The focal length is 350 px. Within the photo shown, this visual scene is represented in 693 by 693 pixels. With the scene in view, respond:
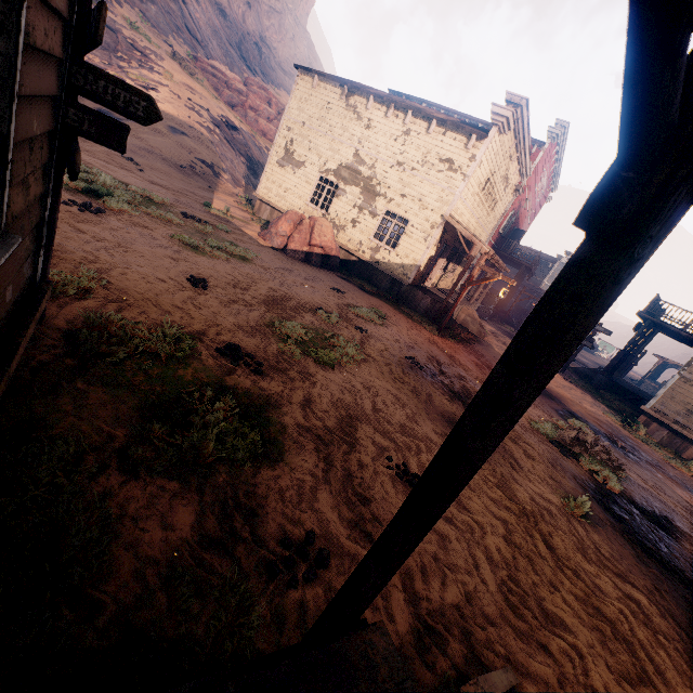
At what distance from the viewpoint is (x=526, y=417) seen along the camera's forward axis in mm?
9656

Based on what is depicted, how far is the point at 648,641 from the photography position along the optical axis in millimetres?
4098

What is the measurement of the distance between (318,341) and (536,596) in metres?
5.48

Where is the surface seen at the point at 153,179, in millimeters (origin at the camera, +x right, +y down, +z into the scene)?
(-8193, -7091, 14688)

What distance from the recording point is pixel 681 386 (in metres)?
14.7

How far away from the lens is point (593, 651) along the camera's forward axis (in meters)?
3.60

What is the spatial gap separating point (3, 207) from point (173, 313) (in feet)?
13.7

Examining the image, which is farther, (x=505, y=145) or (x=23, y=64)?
(x=505, y=145)

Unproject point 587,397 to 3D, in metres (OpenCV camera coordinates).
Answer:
(11.68, 2.49, 16.80)

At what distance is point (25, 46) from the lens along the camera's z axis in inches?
62.2

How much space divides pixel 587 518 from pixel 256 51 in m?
76.3

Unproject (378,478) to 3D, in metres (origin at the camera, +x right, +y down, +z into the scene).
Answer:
(0.41, 1.68, 4.41)

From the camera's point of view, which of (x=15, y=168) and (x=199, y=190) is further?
(x=199, y=190)

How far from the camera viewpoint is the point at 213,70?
119 feet

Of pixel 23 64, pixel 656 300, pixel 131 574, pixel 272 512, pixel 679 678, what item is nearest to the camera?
pixel 23 64

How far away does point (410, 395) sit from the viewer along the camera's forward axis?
727 cm

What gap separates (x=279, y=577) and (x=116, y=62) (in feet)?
115

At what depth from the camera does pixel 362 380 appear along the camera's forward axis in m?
6.89

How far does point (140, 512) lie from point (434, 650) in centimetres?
264

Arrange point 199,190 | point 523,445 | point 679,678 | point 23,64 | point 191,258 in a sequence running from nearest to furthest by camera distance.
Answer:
point 23,64
point 679,678
point 523,445
point 191,258
point 199,190

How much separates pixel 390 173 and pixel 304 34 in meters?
85.7

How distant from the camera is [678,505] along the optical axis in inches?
360

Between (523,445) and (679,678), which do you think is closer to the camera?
(679,678)
